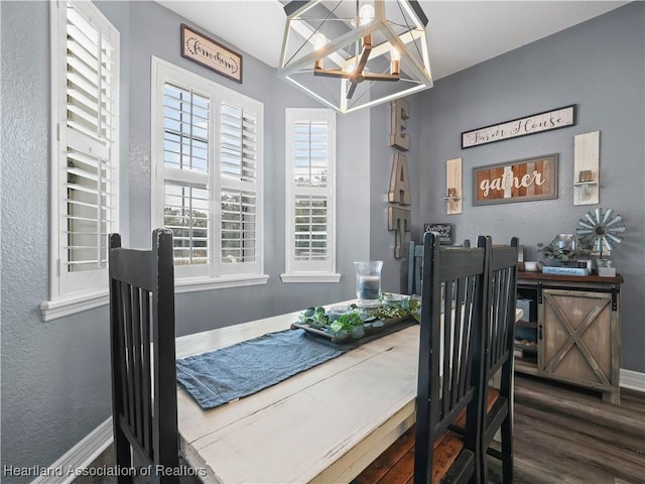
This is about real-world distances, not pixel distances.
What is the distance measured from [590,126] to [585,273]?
1.40 m

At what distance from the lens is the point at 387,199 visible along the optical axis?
3396 mm

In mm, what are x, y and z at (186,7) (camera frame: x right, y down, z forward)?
(-1093, -1890, 2457)

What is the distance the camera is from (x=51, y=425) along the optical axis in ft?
4.82

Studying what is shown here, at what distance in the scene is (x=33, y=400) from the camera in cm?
138

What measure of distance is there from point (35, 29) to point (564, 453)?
354cm

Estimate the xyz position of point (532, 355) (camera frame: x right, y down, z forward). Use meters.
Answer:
(1.96, 1.06, 2.85)

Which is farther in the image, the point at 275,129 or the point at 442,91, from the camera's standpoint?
the point at 442,91

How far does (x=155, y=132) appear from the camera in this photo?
7.88 feet

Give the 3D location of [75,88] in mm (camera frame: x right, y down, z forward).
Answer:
(-1423, -884, 1752)

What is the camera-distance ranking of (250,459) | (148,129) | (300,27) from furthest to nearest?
(148,129) → (300,27) → (250,459)

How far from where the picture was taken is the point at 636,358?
2574 millimetres

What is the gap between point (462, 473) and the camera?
961 millimetres

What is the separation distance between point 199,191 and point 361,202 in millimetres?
1583

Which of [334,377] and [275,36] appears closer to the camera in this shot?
[334,377]

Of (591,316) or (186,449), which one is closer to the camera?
(186,449)

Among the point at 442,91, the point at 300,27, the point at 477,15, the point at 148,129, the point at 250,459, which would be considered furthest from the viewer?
the point at 442,91

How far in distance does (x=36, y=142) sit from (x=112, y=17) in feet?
3.88

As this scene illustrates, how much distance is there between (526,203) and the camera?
318 centimetres

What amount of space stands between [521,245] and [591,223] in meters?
0.60

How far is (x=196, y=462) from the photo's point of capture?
0.62m

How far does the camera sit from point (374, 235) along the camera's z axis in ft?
10.5

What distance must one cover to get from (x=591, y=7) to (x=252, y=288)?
4004 mm
